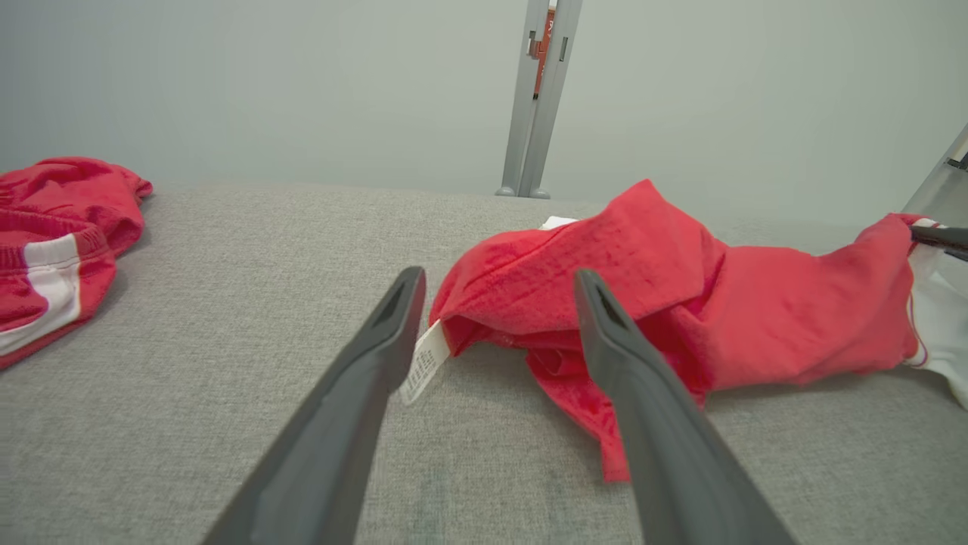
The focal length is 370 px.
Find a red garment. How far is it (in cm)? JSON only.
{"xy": [754, 315], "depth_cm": 18.2}
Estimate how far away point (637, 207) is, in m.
0.150
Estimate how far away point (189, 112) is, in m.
0.574
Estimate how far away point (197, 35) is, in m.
0.516
